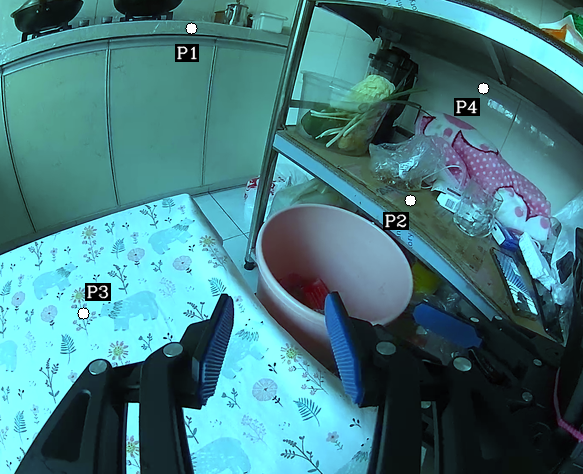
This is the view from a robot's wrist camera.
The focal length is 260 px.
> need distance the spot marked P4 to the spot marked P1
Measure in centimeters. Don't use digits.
ninety-four centimetres
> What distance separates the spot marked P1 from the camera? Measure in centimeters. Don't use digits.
sixty-four centimetres
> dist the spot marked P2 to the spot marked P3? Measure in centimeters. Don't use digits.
fifty-four centimetres
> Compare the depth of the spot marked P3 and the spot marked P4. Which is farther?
the spot marked P4
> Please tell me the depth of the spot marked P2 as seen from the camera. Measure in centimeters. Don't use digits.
forty-seven centimetres
